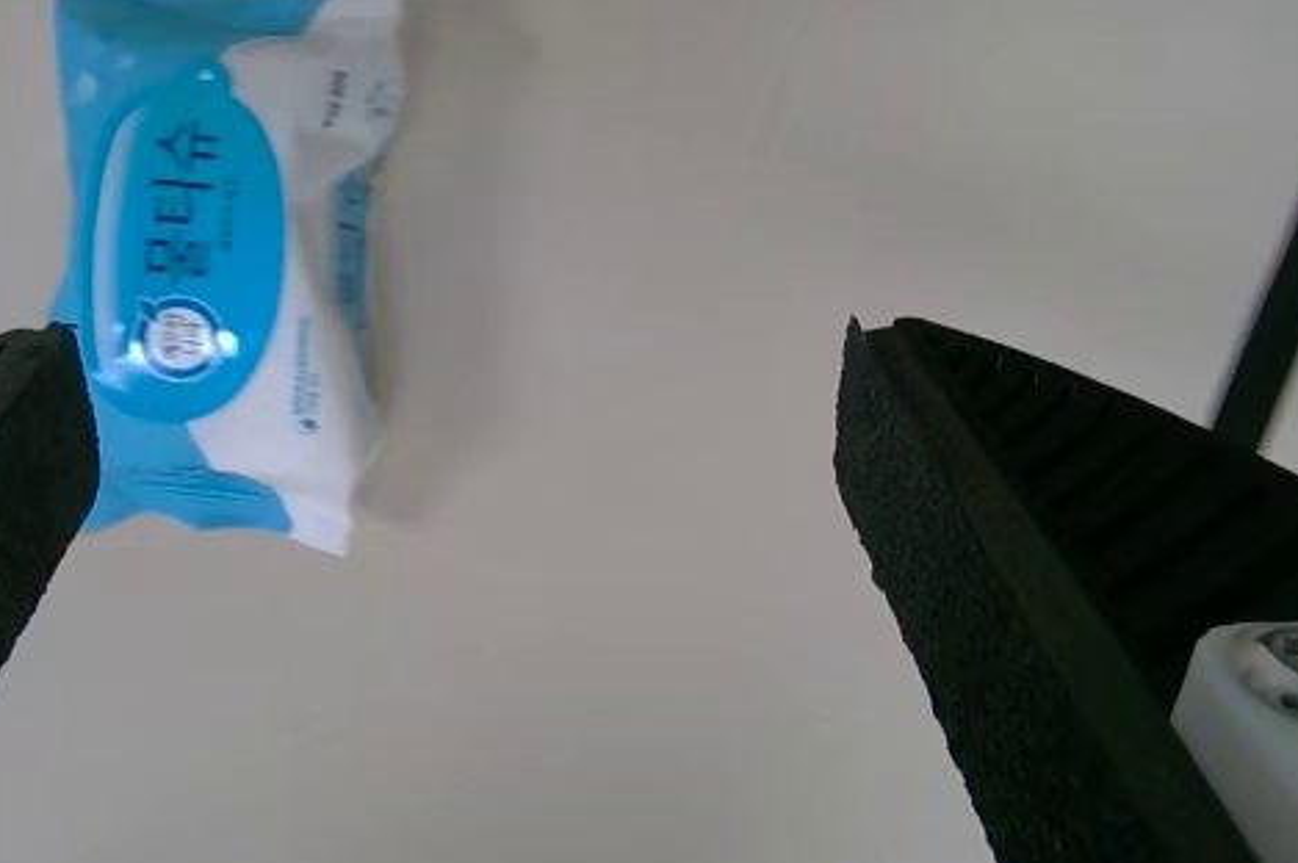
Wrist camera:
Query: Grasp planning: width of the printed blue label at x=184, y=244 (centimetres)?
Result: 4.5cm
Query: So how long's the printed blue label at x=184, y=244 (centimetres)?
Result: 8.0cm
Query: Range to the printed blue label at x=184, y=244 (centimetres)?
Result: 24.7cm
